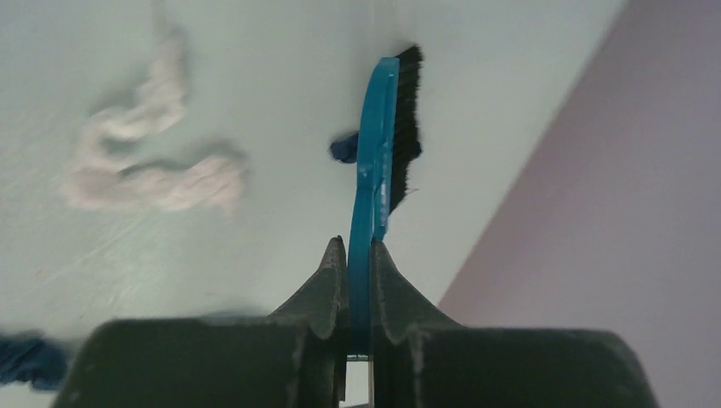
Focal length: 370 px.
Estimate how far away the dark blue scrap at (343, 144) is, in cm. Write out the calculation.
Real span ~ 1.7 cm
Endpoints: (343, 134), (343, 162)
Apparent span = 162 - 134 = 28 px
Distance = focal length * real span / apparent span = 370 * 1.7 / 28 = 22.5 cm
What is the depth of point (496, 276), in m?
0.344
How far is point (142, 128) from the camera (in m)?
0.176
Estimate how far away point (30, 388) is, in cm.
26.1
